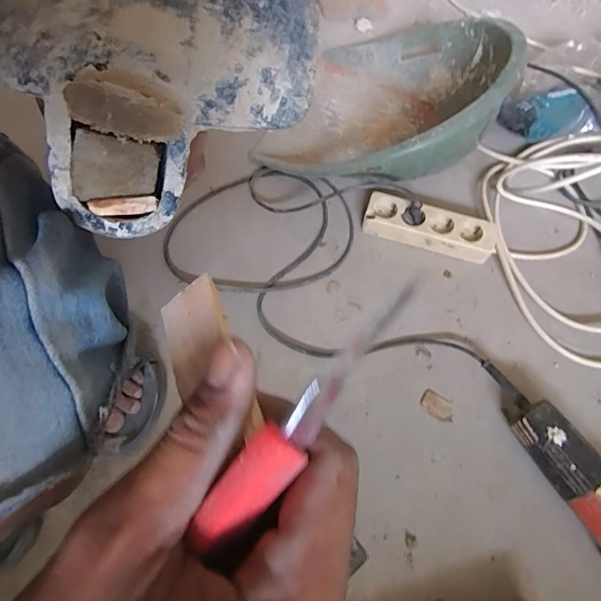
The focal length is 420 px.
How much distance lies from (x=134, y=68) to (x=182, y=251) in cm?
47.6

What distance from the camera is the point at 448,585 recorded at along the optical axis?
1.436 ft

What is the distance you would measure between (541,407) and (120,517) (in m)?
0.511

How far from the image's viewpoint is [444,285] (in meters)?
0.630

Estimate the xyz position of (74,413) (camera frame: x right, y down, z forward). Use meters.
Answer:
(-0.081, 0.040, 0.150)

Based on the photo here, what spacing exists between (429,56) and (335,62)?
0.192m

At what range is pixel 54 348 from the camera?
0.478 feet

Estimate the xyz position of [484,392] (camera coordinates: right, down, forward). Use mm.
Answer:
(242, 121, 538)

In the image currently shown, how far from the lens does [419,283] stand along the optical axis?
0.628 m

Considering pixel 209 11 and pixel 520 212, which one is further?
pixel 520 212

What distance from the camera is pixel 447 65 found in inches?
31.73

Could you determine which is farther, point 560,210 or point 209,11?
point 560,210

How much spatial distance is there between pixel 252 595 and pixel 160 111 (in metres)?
0.168

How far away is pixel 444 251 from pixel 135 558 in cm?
61.9

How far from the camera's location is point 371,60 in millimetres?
867

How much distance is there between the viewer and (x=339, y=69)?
868 millimetres

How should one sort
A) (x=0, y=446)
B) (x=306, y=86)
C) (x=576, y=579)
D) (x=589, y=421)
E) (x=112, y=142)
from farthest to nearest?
(x=589, y=421) > (x=576, y=579) > (x=306, y=86) > (x=112, y=142) > (x=0, y=446)

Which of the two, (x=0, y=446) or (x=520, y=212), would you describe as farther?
(x=520, y=212)

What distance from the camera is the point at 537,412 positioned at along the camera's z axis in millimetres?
480

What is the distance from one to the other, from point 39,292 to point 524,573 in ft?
1.760

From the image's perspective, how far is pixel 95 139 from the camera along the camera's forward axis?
0.176 m

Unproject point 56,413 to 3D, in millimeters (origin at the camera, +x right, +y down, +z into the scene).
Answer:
(-83, 38, 143)

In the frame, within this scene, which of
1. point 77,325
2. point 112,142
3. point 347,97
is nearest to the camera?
point 77,325
